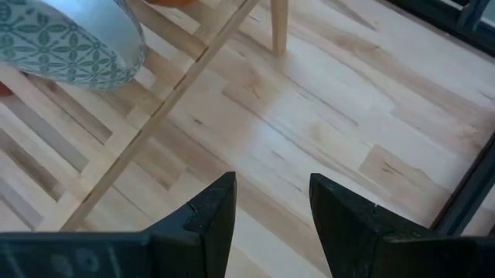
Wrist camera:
What's the approach-axis offset to the blue-patterned mug at <73, 39> from the fingertips?
a. 4.3 centimetres b. 8.3 centimetres c. 32.0 centimetres d. 16.3 centimetres
Answer: a
Is the blue-patterned mug at <73, 39> found on the right side of the jaws from the camera's view?
a. Yes b. No
Answer: b
